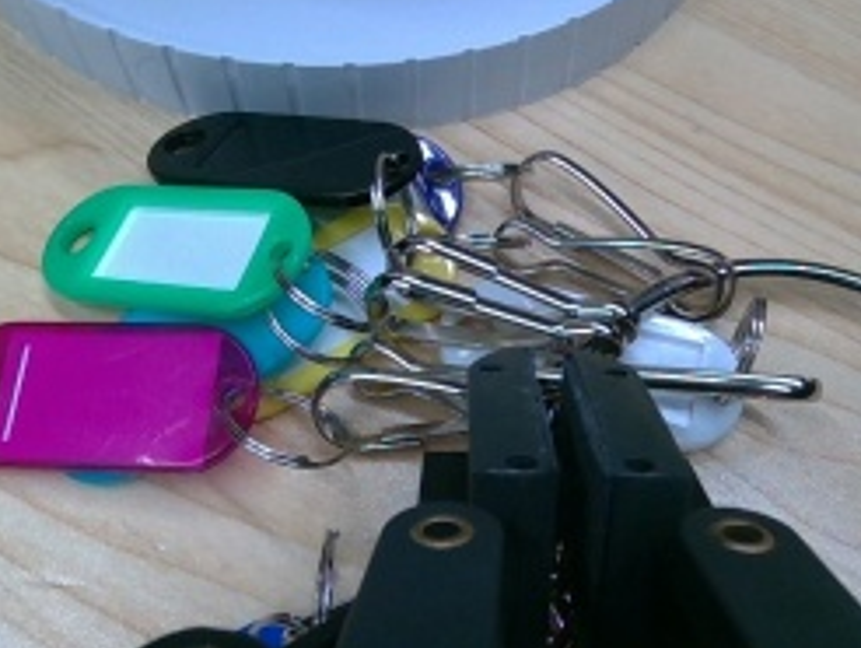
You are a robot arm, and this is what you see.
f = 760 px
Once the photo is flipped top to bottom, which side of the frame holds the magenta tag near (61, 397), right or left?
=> left
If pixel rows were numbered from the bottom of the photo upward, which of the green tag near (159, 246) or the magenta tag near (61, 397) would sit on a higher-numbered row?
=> the green tag
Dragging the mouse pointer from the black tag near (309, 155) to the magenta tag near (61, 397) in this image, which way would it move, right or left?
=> left
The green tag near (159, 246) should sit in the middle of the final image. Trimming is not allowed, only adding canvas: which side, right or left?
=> left
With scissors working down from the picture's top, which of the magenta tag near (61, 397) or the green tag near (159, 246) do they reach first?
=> the green tag
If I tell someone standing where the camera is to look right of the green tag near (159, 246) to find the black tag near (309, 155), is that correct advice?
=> yes
